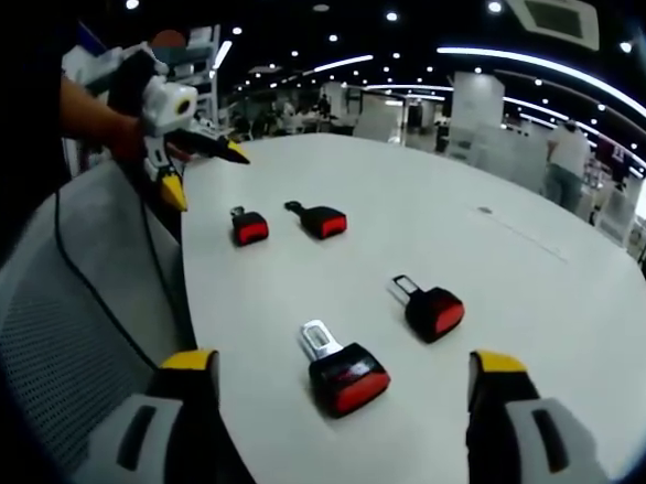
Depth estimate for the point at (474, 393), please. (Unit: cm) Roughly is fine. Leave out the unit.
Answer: 7
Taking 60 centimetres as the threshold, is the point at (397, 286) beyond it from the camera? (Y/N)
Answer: N
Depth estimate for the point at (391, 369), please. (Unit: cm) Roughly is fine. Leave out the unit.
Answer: 17
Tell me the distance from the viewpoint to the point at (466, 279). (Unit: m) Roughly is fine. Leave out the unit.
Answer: 0.27
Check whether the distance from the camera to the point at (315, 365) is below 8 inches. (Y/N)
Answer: Y
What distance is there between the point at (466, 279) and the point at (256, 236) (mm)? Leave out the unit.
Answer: 307
